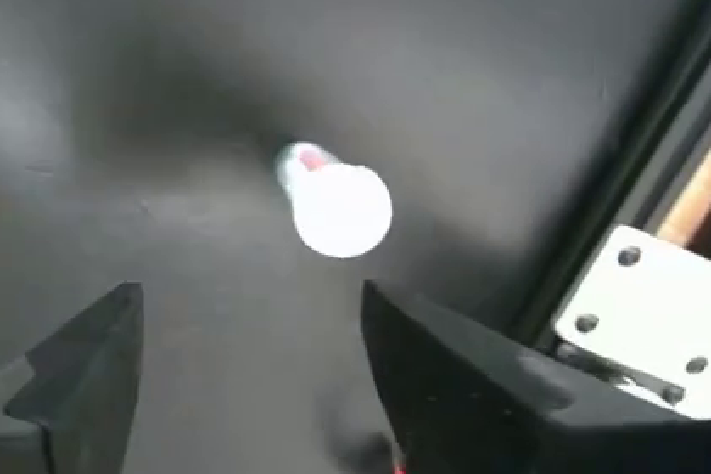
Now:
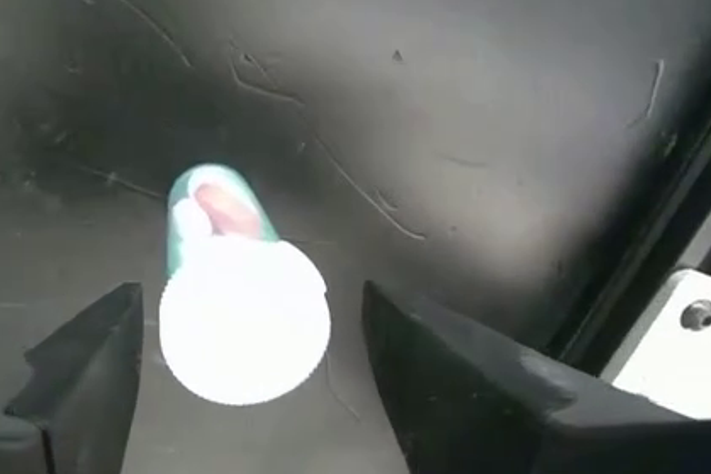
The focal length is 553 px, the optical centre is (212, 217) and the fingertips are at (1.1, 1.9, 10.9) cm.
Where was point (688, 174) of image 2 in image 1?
[628, 161]
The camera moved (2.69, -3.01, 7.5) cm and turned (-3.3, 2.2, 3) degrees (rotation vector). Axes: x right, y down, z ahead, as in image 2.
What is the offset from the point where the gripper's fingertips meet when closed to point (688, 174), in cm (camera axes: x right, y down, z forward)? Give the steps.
In image 1: (628, 161)
Lens distortion: small
With the camera's turn undone = (628, 161) rotated by (3.3, -2.2, -3) degrees = (595, 110)
Disparity in x = 595 - 688 = -93 px
Pixels from centre = 595 - 212 = 383 px
Depth = (focal length × move right - pixels from centre × move ahead) / disparity = (553 × 2.69 - 383 × 7.5) / (-93) = (1487.57 - 2872.5) / (-93) = -1384.93 / (-93) = 14.9 cm
Right of the camera ≈ 13.0 cm
Down from the camera ≈ -1.2 cm
Offset = (right, down, depth) - fingertips = (13.0, -1.2, 14.9) - (1.1, 1.9, 10.9) = (11.9, -3.1, 4.0) cm
Would closing now pinch that exact spot? no
